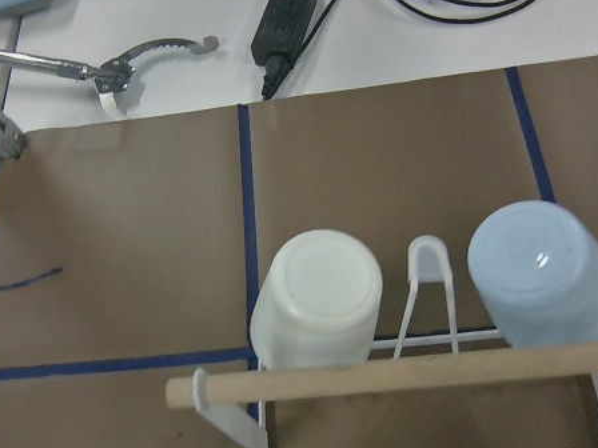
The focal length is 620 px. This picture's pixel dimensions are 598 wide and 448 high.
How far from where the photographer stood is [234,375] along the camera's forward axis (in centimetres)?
27.6

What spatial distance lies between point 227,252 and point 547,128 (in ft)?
0.923

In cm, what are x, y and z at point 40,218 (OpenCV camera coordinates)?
(-22.9, -0.5, 54.7)

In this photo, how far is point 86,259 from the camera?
522 mm

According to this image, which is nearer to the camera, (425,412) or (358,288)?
(358,288)

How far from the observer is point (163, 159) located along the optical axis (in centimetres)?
55.6

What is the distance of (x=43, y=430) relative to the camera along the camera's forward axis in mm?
458

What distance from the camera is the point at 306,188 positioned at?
52.3 cm

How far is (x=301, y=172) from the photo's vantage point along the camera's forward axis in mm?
531

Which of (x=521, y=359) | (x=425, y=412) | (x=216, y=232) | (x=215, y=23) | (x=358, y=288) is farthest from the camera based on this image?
(x=215, y=23)

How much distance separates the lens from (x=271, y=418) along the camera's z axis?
43.7 cm

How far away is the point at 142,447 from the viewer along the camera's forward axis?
44.2cm

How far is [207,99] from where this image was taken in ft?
2.231

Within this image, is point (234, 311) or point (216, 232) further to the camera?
point (216, 232)

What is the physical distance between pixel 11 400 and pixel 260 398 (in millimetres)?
295

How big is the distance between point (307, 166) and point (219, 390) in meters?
0.292

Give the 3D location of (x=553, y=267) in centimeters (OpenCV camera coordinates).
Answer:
(12.5, 2.1, 30.6)

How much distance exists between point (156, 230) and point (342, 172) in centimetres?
16.4

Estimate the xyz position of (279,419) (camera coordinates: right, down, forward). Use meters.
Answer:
(-0.014, 0.139, 0.435)

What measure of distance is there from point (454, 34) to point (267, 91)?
0.687 ft

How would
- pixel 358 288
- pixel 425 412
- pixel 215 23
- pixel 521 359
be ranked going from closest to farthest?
pixel 521 359
pixel 358 288
pixel 425 412
pixel 215 23

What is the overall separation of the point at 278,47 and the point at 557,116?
0.953 feet

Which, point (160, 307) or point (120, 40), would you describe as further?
point (120, 40)
